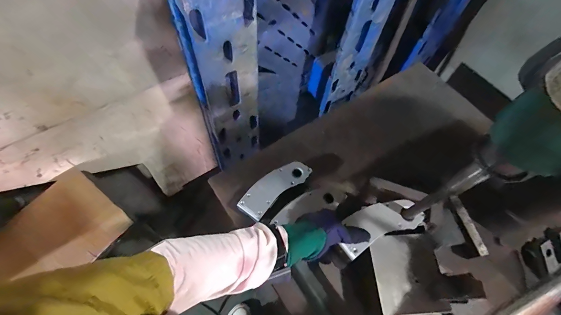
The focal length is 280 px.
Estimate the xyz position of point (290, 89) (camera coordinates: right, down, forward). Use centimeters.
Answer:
(3.8, -26.3, 107.2)

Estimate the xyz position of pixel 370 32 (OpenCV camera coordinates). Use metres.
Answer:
(0.261, -0.366, 0.815)

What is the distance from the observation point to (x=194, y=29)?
53.3cm

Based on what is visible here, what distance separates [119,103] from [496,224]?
3.080 feet

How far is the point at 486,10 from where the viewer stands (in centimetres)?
111.3

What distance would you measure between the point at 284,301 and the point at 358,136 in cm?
51.6

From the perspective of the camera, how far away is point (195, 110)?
99.0 centimetres

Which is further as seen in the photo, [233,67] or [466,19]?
[466,19]

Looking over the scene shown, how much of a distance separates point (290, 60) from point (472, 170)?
0.717 metres

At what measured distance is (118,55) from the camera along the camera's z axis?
651 millimetres

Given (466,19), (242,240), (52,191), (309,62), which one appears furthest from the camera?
(466,19)

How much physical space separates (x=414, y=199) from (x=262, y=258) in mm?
290

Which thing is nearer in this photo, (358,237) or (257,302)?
(358,237)

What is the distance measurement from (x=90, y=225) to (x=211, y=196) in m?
0.595

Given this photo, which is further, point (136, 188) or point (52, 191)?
point (136, 188)

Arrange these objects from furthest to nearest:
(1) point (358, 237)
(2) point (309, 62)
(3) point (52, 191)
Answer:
(2) point (309, 62) > (3) point (52, 191) > (1) point (358, 237)

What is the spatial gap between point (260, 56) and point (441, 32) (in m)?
0.720

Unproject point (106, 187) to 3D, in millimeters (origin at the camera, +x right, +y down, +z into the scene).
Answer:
(-696, 120, 1119)

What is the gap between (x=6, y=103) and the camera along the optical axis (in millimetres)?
595

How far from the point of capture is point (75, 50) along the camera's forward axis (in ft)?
2.011

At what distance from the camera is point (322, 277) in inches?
21.00

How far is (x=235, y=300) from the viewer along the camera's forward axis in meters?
1.248

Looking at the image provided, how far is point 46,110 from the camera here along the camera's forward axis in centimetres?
65.4
